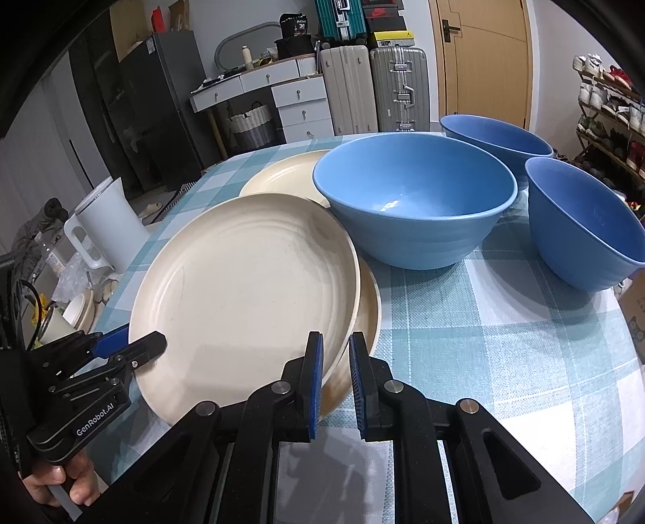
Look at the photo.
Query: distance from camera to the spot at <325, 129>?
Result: 1.588 m
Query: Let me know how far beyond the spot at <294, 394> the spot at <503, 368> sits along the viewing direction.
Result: 0.084 m
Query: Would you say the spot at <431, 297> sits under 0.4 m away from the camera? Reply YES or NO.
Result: YES
